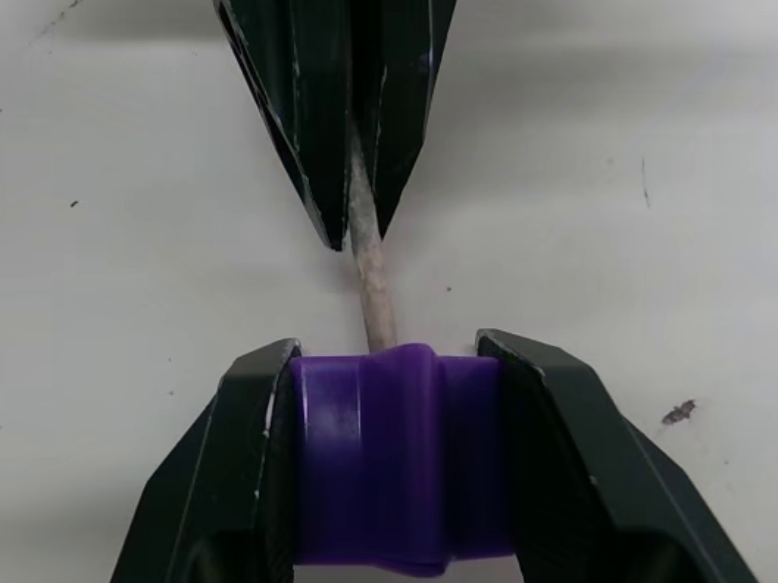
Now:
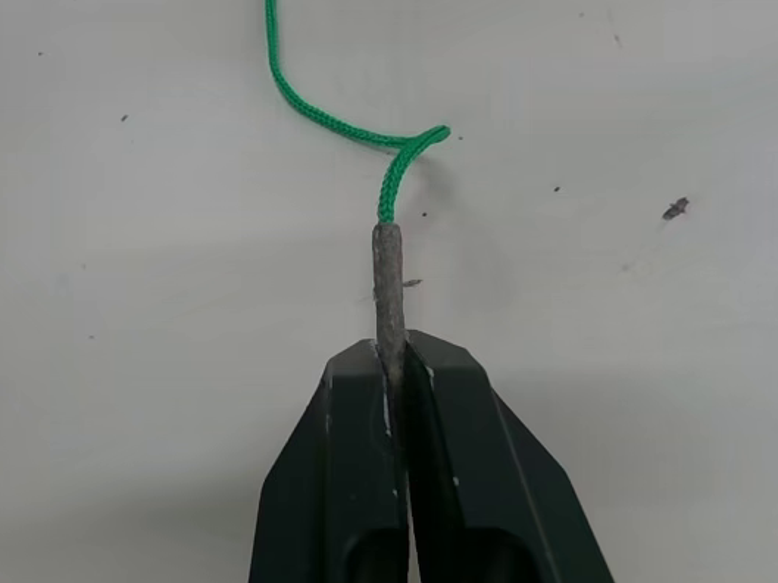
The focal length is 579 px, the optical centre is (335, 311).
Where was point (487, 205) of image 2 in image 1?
[482, 292]
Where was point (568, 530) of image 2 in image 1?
on the gripper
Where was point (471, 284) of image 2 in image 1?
hidden
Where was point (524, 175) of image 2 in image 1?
[527, 265]
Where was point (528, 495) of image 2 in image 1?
on the gripper
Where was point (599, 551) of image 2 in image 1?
on the gripper
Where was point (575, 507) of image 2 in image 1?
on the gripper
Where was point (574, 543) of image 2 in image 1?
on the gripper
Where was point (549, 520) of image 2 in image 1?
on the gripper
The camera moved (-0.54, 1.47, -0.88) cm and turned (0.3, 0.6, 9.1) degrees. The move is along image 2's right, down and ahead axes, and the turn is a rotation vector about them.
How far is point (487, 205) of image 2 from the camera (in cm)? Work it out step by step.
Match in image 1: (482, 292)
Lens distortion: small
With the camera's turn undone = (482, 292) rotated by (-0.3, -0.6, -9.1) degrees = (471, 273)
Shift in y = 273 − 205 = 68 px
Pixels from centre = 273 − 311 = -38 px
Depth = (focal length × move down − pixels from centre × move ahead) / shift = (579 × 1.47 − (-38) × (-0.88)) / 68 = (851.13 − 33.44) / 68 = 817.69 / 68 = 12.0 cm
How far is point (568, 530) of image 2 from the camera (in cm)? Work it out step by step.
Match in image 1: it moves with the camera, so can't triangulate
Depth by eye ≈ 6.2 cm
